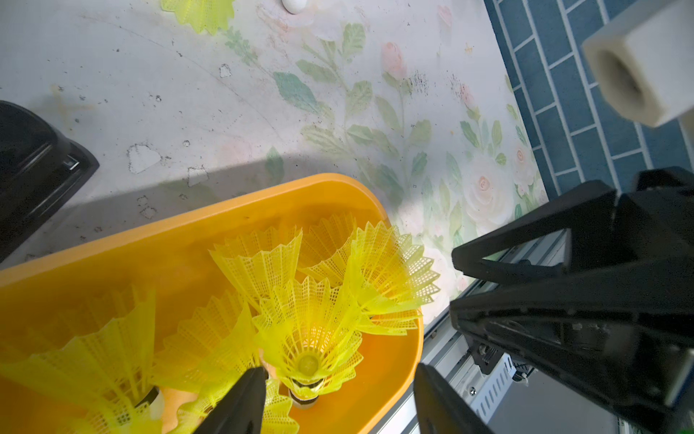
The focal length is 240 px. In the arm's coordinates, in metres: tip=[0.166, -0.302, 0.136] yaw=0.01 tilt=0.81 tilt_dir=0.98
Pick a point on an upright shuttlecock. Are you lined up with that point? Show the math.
Upright shuttlecock: at (308, 361)
Spot straight below the gripper: (286, 335)
Offset right in the picture ≈ 0.014 m
Offset up in the picture ≈ -0.015 m
Picture right, in the arm's axes = (cos(yaw), sin(yaw)) = (cos(0.01), sin(0.01)) = (1.000, 0.010)
Picture up, in the arm's axes = (-sin(yaw), cos(yaw)) = (-0.010, 1.000)
Move = offset right * picture right + offset up * picture up = 0.014 * (1.000, 0.010) + (-0.015) * (-0.010, 1.000) = (0.014, -0.015) m
Target = tip + move = (0.166, -0.302) + (0.014, -0.015) = (0.180, -0.317) m
Distance to move = sqrt(0.014^2 + (-0.015)^2) = 0.021 m
Lined up (within 0.02 m)? 0.021 >= 0.02, so no
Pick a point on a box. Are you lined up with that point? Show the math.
Box: at (263, 198)
Spot straight below the gripper: (286, 335)
Offset right in the picture ≈ -0.019 m
Offset up in the picture ≈ 0.077 m
Picture right, in the arm's axes = (cos(yaw), sin(yaw)) = (cos(0.01), sin(0.01)) = (1.000, 0.010)
Picture up, in the arm's axes = (-sin(yaw), cos(yaw)) = (-0.010, 1.000)
Move = offset right * picture right + offset up * picture up = -0.019 * (1.000, 0.010) + 0.077 * (-0.010, 1.000) = (-0.020, 0.077) m
Target = tip + move = (0.166, -0.302) + (-0.020, 0.077) = (0.146, -0.225) m
Distance to move = sqrt((-0.020)^2 + 0.077^2) = 0.080 m
Lined up (within 0.02 m)? 0.080 >= 0.02, so no
